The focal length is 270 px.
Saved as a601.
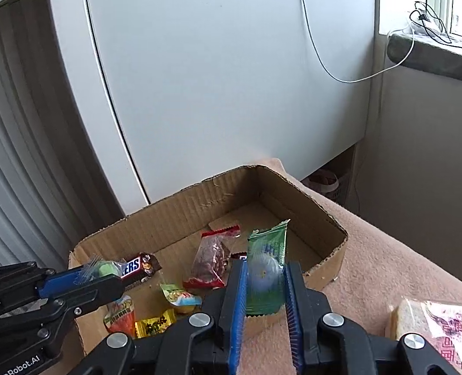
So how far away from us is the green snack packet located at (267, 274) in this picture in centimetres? Maybe 11.6cm.
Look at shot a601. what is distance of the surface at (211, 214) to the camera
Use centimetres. It's roughly 34.4cm from the lens.
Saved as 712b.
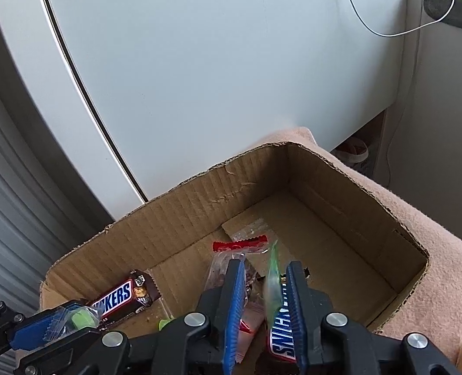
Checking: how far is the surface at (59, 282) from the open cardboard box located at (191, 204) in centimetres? 14.2cm
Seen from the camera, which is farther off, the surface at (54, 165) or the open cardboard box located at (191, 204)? The surface at (54, 165), I'd say.
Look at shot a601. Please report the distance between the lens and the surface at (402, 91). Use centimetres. 54.6cm.
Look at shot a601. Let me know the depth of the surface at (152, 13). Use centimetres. About 25.7cm.
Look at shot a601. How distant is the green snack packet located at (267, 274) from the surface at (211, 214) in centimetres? About 23.1cm.
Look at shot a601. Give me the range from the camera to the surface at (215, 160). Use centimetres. The depth is 42.4cm.
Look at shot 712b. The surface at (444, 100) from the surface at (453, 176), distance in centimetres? approx 20.4cm
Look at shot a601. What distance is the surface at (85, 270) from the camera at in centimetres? Somewhere near 16.3cm.
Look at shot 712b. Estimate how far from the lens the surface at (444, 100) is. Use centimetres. 44.5cm, roughly.
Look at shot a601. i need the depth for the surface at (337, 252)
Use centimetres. The surface at (337, 252) sits about 21.5cm away.
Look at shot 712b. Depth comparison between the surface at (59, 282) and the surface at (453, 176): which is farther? Probably the surface at (453, 176).
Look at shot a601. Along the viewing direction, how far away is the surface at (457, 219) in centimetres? 53.1cm or so.
